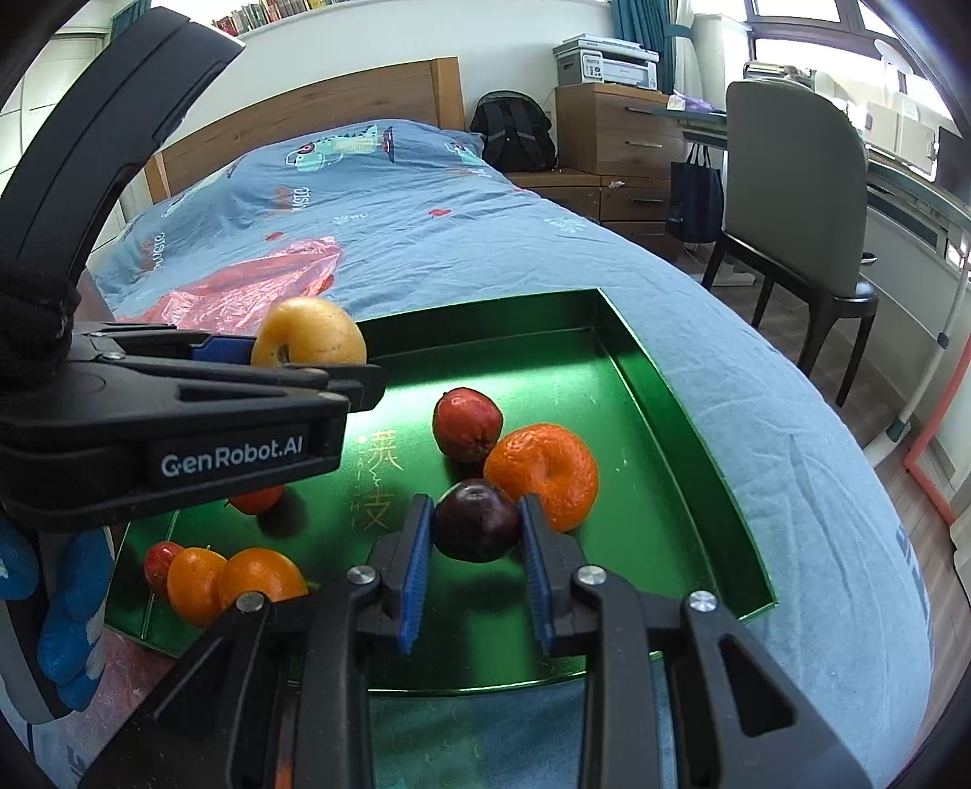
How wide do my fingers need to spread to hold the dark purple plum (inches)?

I'd estimate 1.0 in.

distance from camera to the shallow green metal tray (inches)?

About 6.6 in.

